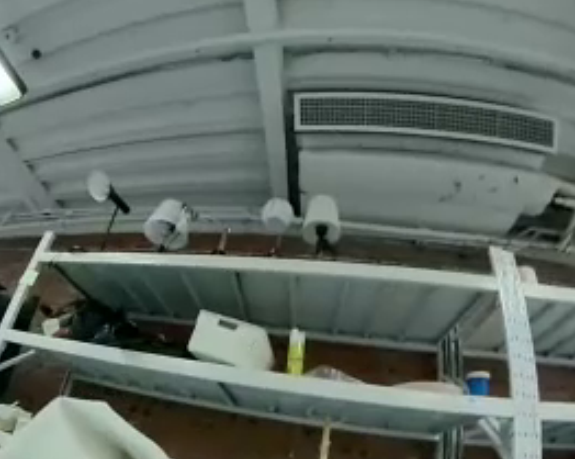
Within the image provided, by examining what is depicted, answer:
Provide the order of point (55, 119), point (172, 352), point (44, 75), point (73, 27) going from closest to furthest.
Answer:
point (172, 352) < point (73, 27) < point (44, 75) < point (55, 119)

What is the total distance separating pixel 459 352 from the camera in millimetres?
1524

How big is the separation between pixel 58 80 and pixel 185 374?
5.608 feet

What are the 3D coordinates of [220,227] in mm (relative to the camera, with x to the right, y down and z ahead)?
(-415, -22, 2100)

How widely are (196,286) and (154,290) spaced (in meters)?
0.239

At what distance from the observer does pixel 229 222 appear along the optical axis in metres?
2.056

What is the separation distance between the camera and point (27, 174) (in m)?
2.139

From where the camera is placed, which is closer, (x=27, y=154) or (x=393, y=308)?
(x=393, y=308)

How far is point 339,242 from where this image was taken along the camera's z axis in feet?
6.768

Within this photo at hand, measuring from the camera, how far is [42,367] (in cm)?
151.1

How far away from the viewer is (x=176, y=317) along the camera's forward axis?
1.676 metres

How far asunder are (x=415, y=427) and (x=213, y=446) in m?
0.890

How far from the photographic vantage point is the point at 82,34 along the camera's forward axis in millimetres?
1465

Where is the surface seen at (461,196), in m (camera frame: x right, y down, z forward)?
(0.899, -0.193, 1.760)

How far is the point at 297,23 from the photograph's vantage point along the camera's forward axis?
1504 millimetres

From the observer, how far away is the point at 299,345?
1177 millimetres

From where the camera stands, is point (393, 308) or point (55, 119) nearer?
point (393, 308)

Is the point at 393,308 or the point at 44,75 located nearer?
the point at 393,308

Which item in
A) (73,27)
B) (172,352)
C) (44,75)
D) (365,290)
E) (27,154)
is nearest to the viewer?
(172,352)

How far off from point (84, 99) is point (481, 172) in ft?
7.089

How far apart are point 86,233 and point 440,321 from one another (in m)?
2.334

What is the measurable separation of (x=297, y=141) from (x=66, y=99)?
1.401 metres

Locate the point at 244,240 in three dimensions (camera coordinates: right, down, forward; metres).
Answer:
(-0.263, 0.064, 2.104)
